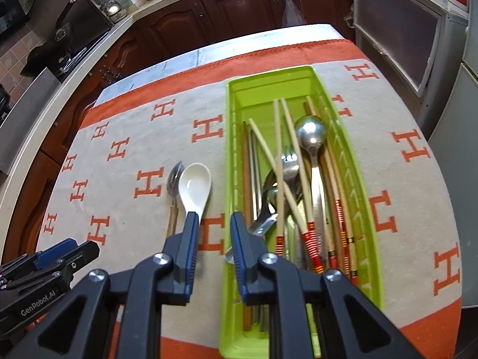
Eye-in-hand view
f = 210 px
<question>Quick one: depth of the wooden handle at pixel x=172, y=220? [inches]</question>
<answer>9.3</answer>
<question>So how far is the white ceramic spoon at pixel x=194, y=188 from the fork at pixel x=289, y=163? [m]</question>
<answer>0.112</answer>
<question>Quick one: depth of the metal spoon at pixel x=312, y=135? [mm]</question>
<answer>209</answer>
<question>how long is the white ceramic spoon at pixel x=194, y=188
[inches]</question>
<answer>2.5</answer>
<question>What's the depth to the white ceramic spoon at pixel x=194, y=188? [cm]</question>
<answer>24.8</answer>
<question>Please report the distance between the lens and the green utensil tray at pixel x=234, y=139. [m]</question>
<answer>0.228</answer>
